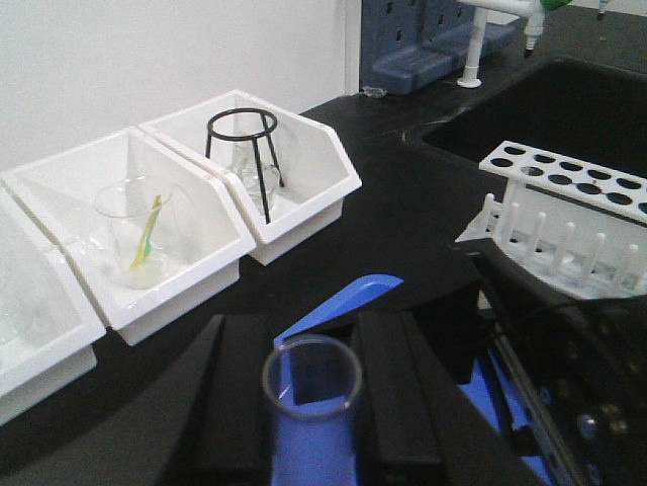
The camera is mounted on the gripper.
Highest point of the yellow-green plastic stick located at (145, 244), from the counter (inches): 4
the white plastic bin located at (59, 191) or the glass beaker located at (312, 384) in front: glass beaker
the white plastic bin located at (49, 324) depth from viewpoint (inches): 18
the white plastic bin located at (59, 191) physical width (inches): 6
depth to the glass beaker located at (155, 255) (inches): 23
